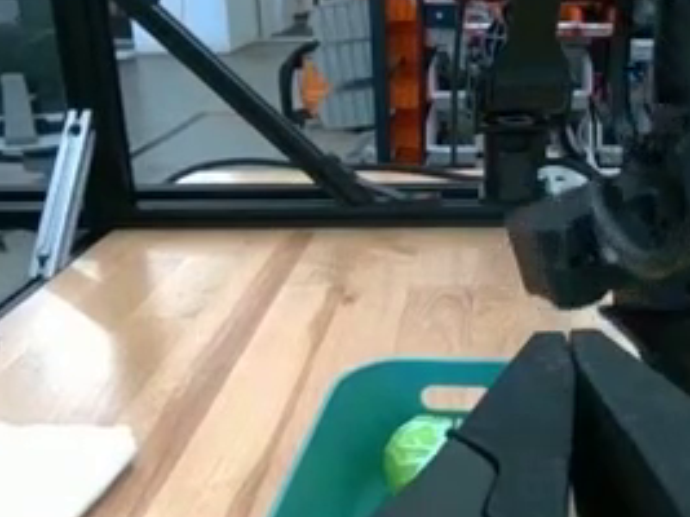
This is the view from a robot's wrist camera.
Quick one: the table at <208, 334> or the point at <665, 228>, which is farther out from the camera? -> the table at <208, 334>
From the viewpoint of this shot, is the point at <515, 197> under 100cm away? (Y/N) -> Y
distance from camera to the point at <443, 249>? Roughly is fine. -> 69cm
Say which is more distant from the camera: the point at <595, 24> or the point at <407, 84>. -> the point at <407, 84>
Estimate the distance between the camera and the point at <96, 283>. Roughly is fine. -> 67cm
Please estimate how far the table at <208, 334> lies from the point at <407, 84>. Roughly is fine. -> 210cm
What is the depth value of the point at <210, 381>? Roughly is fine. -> 51cm
